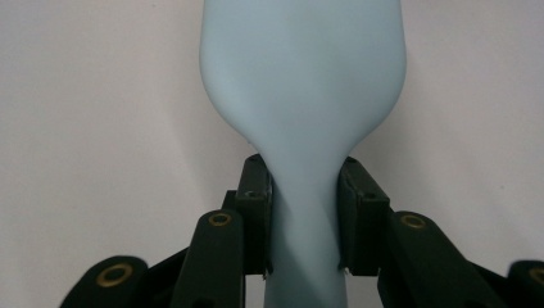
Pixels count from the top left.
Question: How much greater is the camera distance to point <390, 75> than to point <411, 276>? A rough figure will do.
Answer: 0.03 m.

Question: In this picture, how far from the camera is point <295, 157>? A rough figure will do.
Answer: 0.09 m.

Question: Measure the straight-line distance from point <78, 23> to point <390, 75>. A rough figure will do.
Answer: 0.18 m.

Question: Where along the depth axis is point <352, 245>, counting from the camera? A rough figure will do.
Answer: 0.08 m.

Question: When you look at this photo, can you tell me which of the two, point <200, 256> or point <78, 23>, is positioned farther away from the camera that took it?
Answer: Point <78, 23>.

